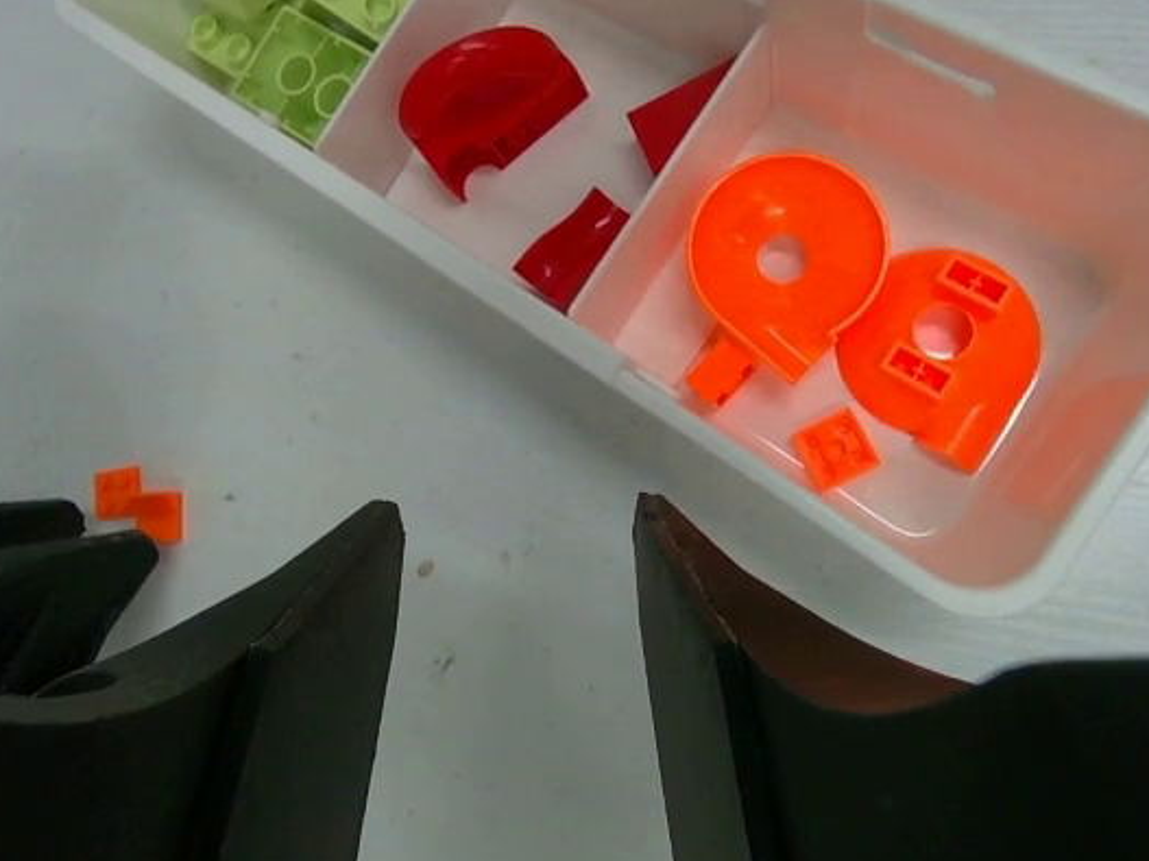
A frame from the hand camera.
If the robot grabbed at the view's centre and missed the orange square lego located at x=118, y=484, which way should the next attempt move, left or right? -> left
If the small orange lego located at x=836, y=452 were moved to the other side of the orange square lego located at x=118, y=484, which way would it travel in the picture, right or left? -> left
